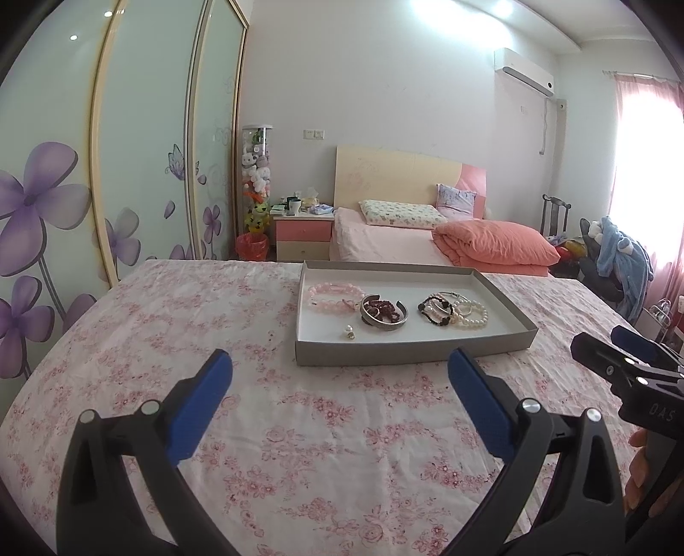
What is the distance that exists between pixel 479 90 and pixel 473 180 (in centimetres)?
98.6

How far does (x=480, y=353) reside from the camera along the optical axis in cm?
28.4

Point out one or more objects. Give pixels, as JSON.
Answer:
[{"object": "pink bead bracelet", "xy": [334, 295]}]

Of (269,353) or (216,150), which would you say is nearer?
(269,353)

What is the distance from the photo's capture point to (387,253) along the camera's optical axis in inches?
55.58

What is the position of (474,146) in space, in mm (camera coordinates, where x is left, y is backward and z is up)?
(-1302, -2086, 1299)

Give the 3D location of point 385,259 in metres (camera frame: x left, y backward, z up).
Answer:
(-0.230, -1.328, 0.101)

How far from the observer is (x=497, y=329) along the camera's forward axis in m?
0.34

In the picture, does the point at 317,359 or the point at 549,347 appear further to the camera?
the point at 549,347

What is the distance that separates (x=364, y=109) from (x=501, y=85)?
5.179 ft

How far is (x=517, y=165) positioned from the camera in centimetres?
218.2

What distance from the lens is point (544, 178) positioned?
2.26 meters

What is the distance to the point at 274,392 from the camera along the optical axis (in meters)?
0.23

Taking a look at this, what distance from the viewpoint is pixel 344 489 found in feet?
0.49

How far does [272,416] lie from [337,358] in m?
0.09

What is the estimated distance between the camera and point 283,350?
0.939 ft

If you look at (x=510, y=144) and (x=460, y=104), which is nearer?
(x=460, y=104)

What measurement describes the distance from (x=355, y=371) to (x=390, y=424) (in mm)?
74
